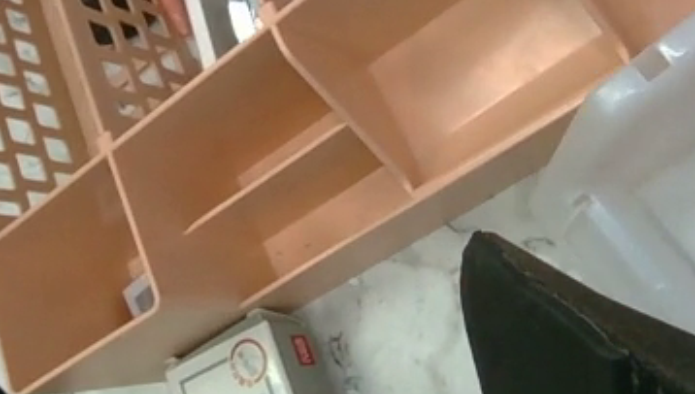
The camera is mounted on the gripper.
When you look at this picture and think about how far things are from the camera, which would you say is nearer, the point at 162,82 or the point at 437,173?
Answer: The closer one is the point at 437,173.
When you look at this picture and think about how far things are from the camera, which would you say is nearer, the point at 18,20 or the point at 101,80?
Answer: The closer one is the point at 101,80.
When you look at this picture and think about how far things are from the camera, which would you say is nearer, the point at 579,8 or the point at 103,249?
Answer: The closer one is the point at 579,8.
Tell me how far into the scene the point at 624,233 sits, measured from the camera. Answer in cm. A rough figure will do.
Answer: Estimated at 25 cm.
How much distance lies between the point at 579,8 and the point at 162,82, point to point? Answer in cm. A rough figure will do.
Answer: It's about 18 cm.
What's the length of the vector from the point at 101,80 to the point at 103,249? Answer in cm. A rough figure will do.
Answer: They're about 8 cm apart.
